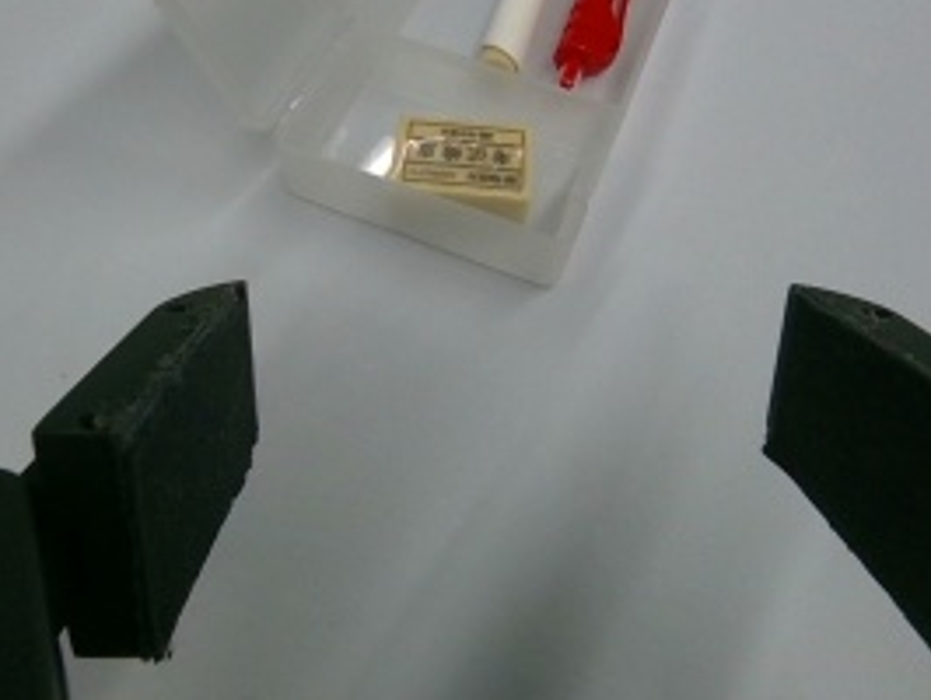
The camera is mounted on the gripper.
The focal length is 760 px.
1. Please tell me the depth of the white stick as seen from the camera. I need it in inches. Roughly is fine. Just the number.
8
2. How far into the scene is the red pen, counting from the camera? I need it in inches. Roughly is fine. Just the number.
8
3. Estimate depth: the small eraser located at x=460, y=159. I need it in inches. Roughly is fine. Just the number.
7
